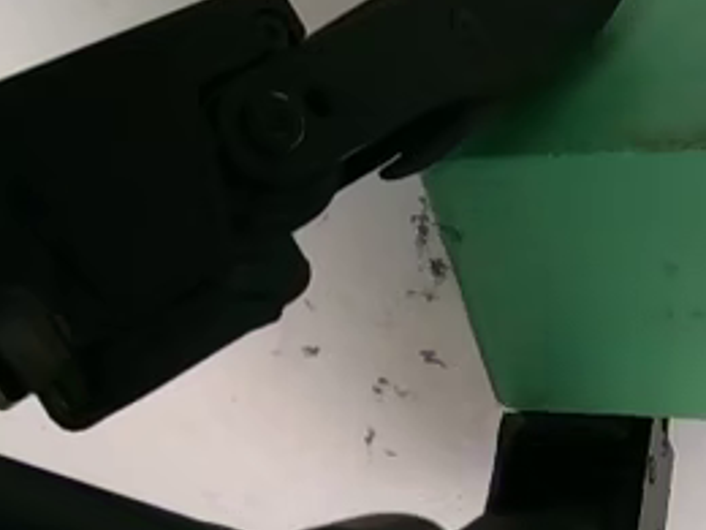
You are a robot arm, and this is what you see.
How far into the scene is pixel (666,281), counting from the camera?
around 124 mm
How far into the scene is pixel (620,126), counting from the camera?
around 117 mm
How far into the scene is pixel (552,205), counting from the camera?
around 121 mm
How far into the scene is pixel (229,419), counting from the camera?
around 291 mm
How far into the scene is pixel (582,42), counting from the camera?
around 121 mm
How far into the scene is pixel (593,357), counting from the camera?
around 136 mm
